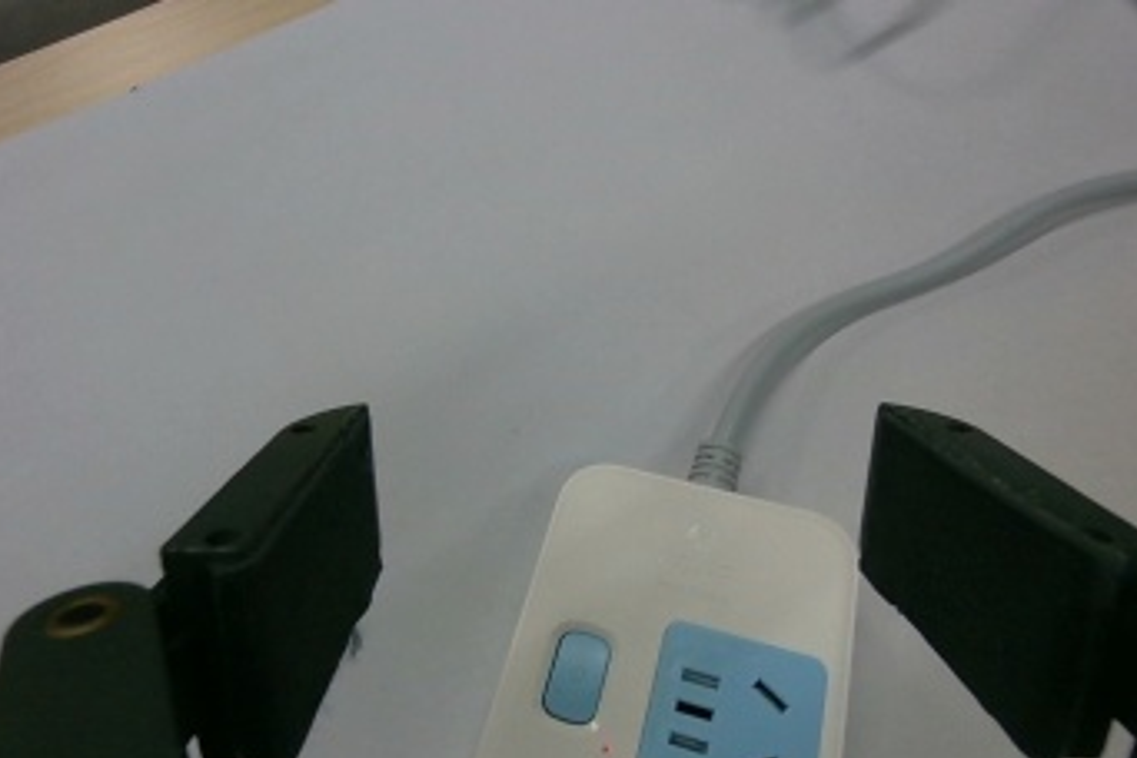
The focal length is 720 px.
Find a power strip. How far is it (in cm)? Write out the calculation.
Position in the image: (676, 686)
Edge pixels: (515, 629), (850, 660)
Apparent size = √((850 - 515)² + (660 - 629)²) = 336 px
Physical size ≈ 7.1 cm
Depth = focal length · physical size / apparent size = 720 · 7.1 / 336 = 15.2 cm
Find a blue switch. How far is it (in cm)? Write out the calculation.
Position in the image: (583, 653)
Edge pixels: (565, 718), (589, 631)
Apparent size = √((589 - 565)² + (718 - 631)²) = 90 px
Physical size ≈ 1.8 cm
Depth = focal length · physical size / apparent size = 720 · 1.8 / 90 = 14.4 cm
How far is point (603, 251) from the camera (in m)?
0.250
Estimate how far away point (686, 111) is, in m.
0.285
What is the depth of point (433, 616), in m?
0.189
